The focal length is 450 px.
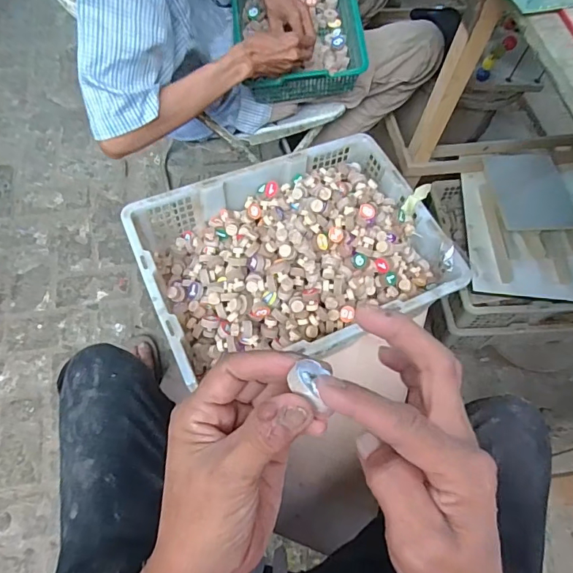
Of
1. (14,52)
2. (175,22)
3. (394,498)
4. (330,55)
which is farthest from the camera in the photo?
(14,52)

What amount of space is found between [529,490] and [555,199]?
2.258 feet

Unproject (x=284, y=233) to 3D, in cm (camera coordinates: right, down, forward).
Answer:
(-0.3, -8.5, 72.6)

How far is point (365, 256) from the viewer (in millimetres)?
727

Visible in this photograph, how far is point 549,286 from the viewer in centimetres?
92.0

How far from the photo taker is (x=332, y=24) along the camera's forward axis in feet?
2.925

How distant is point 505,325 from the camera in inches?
39.37

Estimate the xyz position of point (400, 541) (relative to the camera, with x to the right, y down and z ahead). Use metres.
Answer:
(0.051, 0.114, 0.204)

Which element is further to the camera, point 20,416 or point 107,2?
point 20,416

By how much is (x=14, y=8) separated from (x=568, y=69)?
5.941 ft

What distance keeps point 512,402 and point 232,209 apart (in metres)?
0.539

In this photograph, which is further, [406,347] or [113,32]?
[113,32]

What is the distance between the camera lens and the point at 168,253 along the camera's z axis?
819 millimetres

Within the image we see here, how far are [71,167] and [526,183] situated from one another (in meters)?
1.215

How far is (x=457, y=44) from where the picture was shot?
30.33 inches

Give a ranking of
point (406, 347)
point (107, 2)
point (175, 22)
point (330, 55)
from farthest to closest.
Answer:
point (330, 55), point (175, 22), point (107, 2), point (406, 347)

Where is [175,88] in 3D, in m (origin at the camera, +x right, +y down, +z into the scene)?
(-0.163, -0.291, 0.665)

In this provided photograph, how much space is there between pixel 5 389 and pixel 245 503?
104.9 centimetres

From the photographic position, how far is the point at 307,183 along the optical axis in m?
0.756

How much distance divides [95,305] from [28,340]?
17.3cm

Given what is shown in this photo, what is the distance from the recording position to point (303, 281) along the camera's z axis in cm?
72.0

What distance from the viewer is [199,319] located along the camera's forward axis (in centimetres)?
71.6

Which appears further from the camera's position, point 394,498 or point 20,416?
point 20,416
